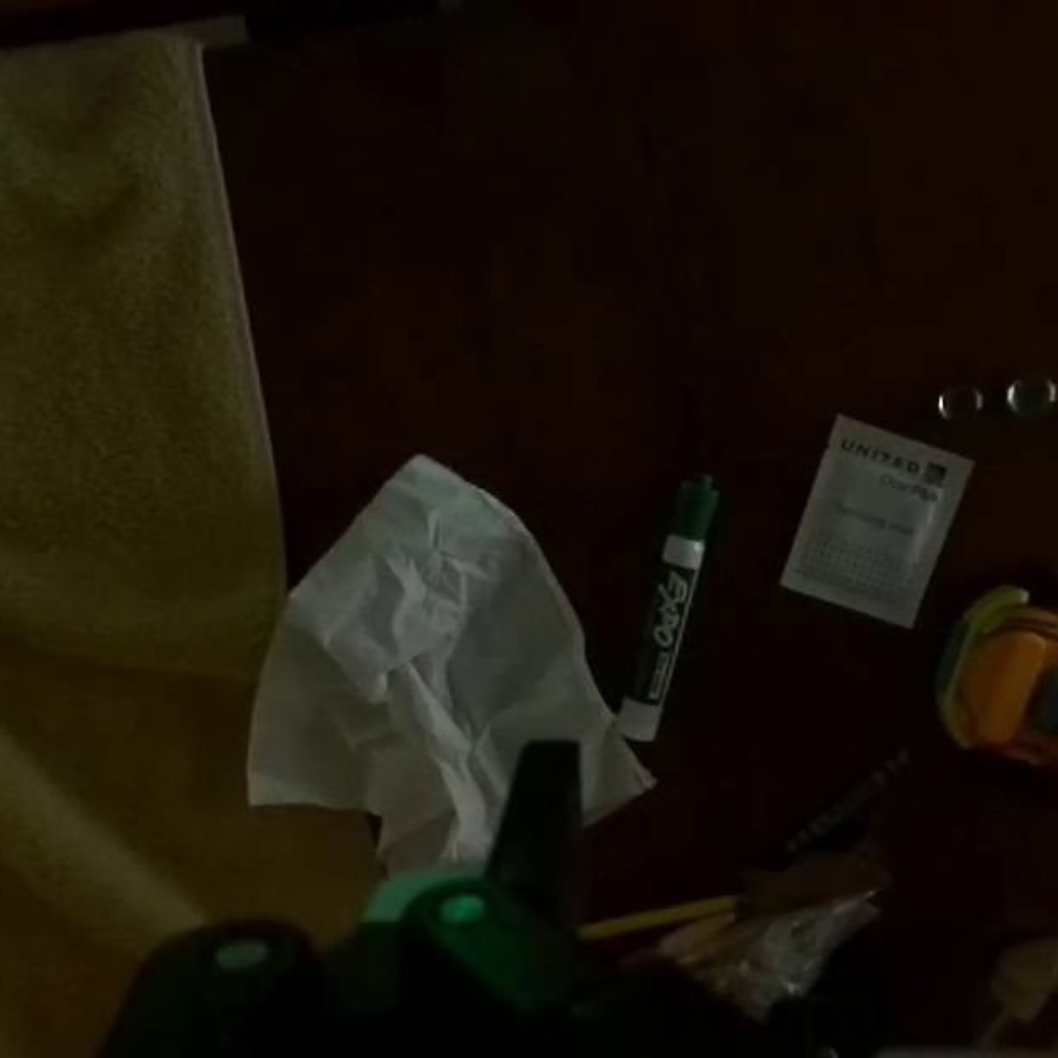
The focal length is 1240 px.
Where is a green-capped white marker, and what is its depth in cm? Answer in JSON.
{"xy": [699, 494], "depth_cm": 54.2}
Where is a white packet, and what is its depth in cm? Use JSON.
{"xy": [887, 494], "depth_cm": 55.0}
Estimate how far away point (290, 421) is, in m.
0.543
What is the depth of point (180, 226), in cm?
52.6
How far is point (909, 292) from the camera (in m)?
0.535
